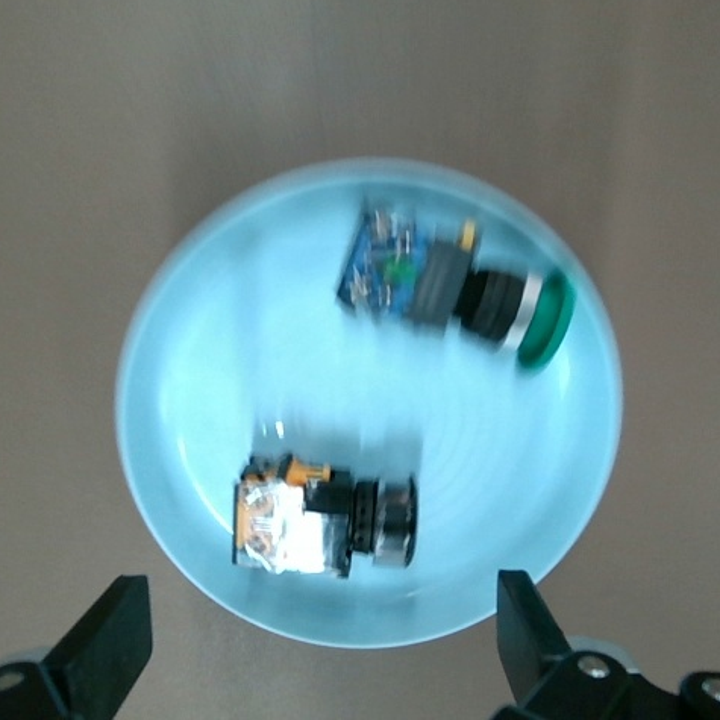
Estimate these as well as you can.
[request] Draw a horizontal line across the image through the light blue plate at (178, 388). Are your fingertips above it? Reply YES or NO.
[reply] NO
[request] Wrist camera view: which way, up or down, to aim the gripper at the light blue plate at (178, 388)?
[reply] up
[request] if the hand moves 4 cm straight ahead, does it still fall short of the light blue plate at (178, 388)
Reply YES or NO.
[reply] YES
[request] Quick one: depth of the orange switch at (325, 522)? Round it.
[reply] about 21 cm
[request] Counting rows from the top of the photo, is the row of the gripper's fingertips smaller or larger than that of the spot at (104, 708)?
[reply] smaller
